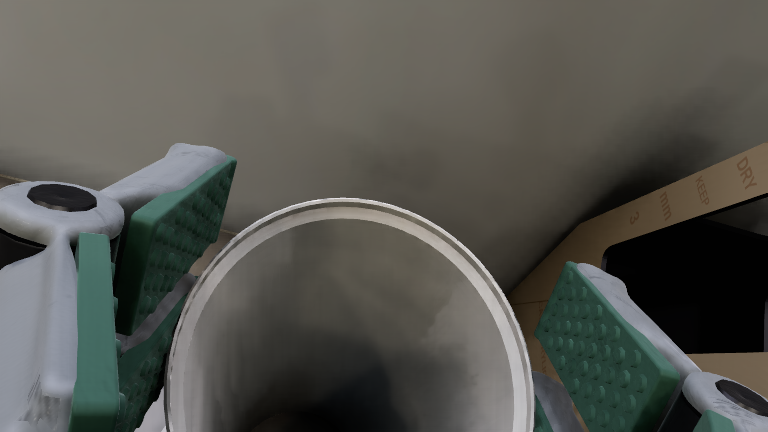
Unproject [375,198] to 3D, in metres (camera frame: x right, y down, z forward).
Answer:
(-0.006, -0.011, 0.383)

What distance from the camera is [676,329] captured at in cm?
35.9

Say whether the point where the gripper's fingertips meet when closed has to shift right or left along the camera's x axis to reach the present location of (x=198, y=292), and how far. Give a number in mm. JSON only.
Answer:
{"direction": "left", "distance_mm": 38}

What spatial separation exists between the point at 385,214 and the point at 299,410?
0.121 metres

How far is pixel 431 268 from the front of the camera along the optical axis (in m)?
0.157

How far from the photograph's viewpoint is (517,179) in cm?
35.3

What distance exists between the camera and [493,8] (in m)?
0.267

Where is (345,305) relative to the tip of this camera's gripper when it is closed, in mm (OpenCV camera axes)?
(-9, 2, 54)

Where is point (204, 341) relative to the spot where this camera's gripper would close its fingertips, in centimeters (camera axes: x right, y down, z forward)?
(-3.9, 0.4, 0.8)

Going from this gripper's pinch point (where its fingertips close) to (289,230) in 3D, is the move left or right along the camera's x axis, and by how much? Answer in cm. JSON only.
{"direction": "left", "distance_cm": 2.1}

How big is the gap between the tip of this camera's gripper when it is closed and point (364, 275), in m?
0.043

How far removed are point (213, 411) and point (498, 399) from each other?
8.0 centimetres

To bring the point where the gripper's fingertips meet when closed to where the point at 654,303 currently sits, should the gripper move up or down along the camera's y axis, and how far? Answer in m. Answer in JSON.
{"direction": "down", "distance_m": 0.029}

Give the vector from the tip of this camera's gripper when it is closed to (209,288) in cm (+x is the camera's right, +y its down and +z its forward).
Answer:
(-3.6, -0.9, 0.2)

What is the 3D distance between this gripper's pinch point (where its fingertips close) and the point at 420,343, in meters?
0.051

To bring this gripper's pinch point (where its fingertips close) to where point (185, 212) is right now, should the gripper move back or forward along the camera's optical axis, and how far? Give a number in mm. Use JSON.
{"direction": "back", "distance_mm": 31}

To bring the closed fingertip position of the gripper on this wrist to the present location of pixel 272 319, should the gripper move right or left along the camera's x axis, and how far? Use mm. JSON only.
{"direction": "left", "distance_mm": 31}

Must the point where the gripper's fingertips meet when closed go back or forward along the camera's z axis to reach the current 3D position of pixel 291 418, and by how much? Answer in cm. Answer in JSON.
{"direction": "forward", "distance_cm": 10.8}

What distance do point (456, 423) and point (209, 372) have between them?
2.63 inches

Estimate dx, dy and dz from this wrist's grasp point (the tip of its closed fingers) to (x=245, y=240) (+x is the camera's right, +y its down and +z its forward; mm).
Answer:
(-30, -19, 10)
